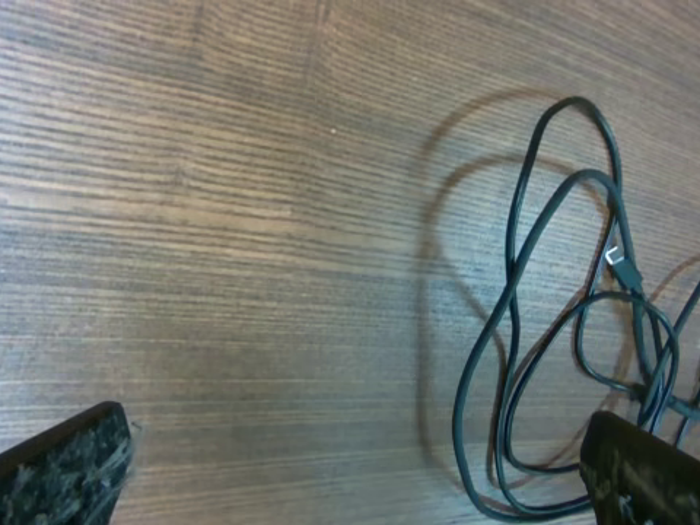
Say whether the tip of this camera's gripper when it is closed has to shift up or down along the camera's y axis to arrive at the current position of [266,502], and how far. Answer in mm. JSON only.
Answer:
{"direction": "down", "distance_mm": 65}

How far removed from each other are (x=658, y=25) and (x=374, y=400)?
0.709 feet

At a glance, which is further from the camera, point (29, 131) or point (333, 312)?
point (333, 312)

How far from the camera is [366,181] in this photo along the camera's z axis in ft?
0.584

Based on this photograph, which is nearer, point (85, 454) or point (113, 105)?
point (85, 454)

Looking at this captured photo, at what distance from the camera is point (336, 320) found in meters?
0.187

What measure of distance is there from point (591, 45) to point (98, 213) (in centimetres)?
20.7

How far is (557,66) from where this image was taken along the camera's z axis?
0.198 metres

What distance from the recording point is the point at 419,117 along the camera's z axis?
0.590 ft

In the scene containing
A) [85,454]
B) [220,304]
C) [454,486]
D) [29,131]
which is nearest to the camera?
[85,454]

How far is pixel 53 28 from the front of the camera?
0.434 ft

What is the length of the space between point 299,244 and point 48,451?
11.1 cm

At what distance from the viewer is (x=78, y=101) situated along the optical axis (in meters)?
0.138

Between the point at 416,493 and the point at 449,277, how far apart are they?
0.107 m

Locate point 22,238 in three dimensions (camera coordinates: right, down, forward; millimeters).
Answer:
(-97, -7, 141)

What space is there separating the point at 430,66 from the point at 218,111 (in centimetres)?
8.1

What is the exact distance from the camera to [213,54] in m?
0.149

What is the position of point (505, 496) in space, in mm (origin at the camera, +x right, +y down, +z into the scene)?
(82, 124, 246)

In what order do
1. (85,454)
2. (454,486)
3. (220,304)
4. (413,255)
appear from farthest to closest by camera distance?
(454,486) → (413,255) → (220,304) → (85,454)

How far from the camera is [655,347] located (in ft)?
0.887

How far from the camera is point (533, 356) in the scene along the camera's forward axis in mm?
233

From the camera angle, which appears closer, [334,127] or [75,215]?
[75,215]

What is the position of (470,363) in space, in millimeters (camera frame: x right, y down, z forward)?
(55, 46, 213)

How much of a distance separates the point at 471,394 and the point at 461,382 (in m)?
0.013

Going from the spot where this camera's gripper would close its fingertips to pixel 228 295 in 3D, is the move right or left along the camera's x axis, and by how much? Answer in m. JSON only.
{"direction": "left", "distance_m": 0.044}

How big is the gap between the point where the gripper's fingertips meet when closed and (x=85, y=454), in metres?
0.049

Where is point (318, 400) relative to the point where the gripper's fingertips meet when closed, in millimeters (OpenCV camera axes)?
(-14, 22, 97)
